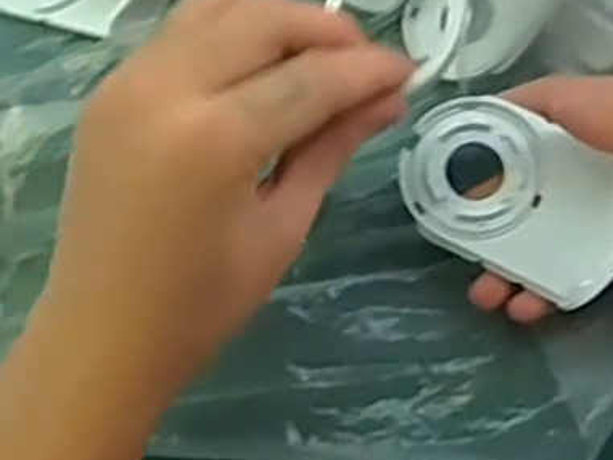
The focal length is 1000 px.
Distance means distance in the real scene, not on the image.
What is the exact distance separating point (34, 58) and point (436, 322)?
19.7cm

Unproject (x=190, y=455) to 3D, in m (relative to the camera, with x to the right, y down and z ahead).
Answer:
(-0.041, 0.080, 0.366)

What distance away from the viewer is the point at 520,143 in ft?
1.164

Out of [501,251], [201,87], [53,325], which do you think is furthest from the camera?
[501,251]

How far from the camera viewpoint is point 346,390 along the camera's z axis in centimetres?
37.6

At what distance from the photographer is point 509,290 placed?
0.350 m

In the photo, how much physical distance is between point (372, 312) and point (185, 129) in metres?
0.142

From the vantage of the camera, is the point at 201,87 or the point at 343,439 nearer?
the point at 201,87

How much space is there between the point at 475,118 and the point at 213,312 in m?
0.135

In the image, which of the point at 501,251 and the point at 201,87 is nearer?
the point at 201,87

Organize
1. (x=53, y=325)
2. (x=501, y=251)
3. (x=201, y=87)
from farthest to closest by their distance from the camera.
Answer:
1. (x=501, y=251)
2. (x=53, y=325)
3. (x=201, y=87)

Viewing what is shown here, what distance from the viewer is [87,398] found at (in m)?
0.290

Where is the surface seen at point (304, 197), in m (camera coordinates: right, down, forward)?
(0.000, -0.010, 0.290)

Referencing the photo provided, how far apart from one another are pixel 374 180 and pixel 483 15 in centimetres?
8.1

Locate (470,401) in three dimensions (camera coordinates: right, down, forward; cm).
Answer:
(6.0, 6.2, 37.1)

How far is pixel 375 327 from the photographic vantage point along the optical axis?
373 mm

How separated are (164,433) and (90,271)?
0.109 m

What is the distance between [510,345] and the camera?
1.217 feet

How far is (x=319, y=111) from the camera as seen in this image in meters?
0.269

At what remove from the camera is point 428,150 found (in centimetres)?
35.8

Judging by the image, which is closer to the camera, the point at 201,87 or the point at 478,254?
the point at 201,87

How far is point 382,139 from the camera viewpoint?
1.288 ft

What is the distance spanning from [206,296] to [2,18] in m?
0.214
